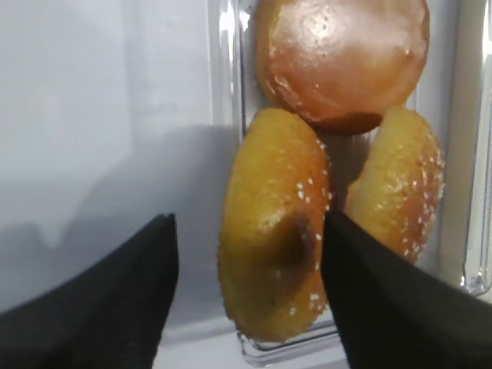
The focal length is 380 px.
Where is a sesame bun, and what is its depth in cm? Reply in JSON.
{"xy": [273, 223], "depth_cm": 12.1}
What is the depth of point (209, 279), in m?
0.202
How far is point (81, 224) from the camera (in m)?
0.178
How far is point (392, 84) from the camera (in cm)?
19.0
